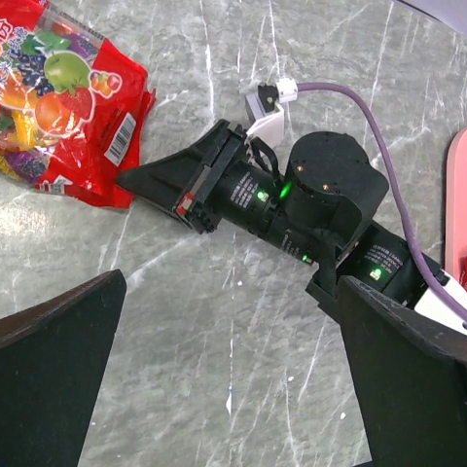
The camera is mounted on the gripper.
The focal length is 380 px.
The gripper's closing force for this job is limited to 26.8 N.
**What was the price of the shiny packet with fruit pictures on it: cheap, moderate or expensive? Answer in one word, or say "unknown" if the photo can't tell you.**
Unknown

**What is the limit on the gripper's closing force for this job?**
The gripper's closing force is limited to 26.8 N.

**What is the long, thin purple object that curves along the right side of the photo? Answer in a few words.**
A purple cable

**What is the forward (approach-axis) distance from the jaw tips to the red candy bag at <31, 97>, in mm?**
Approx. 196 millimeters

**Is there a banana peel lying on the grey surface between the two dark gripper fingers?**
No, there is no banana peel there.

